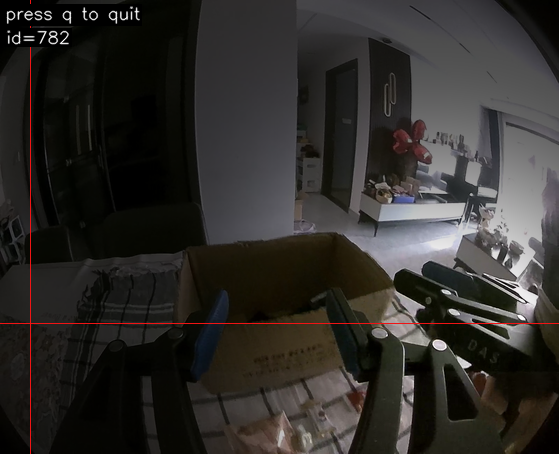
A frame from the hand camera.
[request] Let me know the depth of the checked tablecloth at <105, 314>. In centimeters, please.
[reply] 32.0
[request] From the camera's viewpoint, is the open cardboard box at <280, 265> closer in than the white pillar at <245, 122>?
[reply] yes
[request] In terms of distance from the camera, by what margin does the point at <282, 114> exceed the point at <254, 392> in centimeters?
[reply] 88.3
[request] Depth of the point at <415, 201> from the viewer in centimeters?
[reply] 214.4
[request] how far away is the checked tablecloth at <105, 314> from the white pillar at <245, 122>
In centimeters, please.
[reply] 113.6
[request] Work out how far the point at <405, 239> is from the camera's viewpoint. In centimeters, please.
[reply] 214.2
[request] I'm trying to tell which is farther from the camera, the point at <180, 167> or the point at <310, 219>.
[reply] point at <310, 219>
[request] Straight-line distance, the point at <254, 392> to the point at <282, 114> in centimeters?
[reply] 128.4
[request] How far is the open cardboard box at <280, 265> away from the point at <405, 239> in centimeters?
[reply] 233.6
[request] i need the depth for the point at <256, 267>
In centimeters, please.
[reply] 31.3
